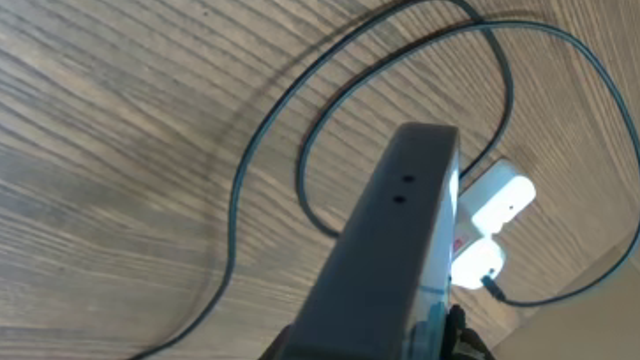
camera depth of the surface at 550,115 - 47 cm
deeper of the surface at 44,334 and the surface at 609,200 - the surface at 609,200
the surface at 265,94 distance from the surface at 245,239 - 12 cm
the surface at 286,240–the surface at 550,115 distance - 25 cm
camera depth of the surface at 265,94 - 33 cm
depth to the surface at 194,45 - 29 cm
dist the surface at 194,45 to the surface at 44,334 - 22 cm
